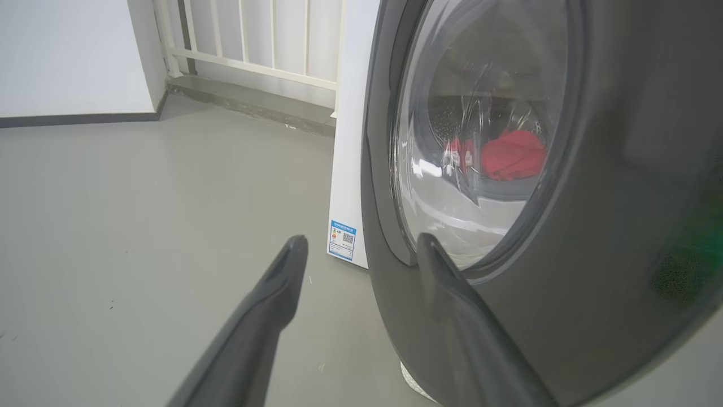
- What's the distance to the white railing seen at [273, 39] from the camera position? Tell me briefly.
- About 126.7 cm.
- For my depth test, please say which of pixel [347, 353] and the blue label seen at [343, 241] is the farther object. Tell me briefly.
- the blue label seen at [343, 241]
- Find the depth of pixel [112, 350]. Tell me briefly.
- About 51.1 cm.
